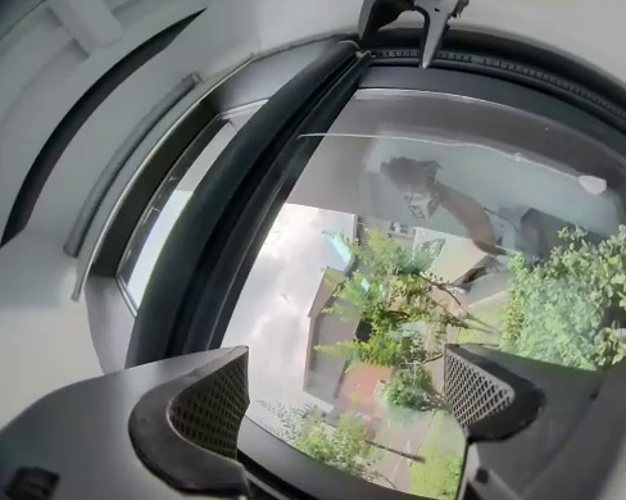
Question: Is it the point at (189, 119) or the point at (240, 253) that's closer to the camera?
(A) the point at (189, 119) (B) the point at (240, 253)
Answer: (B)

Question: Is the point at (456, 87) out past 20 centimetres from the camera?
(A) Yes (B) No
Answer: (A)

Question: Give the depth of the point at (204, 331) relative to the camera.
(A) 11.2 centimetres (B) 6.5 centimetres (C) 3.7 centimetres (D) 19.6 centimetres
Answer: (D)

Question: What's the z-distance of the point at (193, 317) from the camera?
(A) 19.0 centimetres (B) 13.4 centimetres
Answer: (A)

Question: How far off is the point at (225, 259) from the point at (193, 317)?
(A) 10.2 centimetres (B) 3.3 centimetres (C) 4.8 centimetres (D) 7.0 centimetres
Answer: (D)

